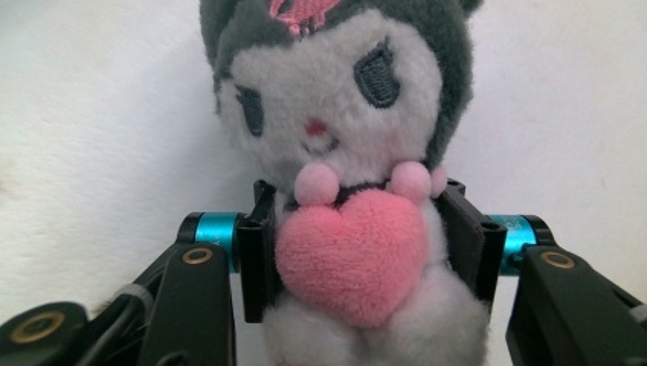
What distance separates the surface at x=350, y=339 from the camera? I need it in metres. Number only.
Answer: 0.067
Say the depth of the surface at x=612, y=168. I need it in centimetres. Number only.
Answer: 16.0
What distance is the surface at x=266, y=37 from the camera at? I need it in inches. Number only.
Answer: 2.5
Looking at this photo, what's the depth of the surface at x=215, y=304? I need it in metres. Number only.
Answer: 0.056
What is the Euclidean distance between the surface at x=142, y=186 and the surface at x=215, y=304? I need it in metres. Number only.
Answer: 0.102
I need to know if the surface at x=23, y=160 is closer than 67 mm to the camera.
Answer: no
